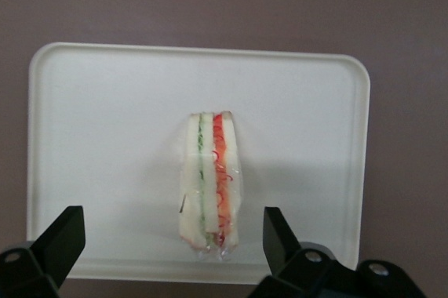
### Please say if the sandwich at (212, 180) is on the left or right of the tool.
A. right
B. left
A.

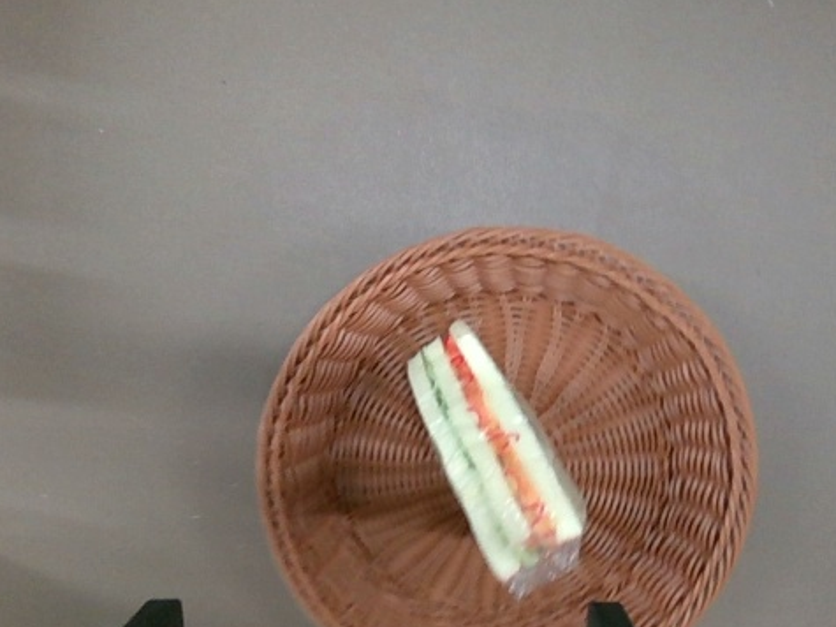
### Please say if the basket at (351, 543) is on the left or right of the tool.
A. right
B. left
B.

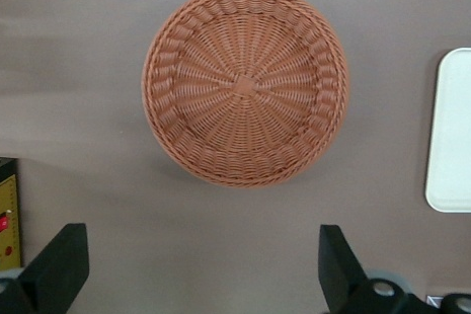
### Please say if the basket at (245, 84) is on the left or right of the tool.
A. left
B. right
B.

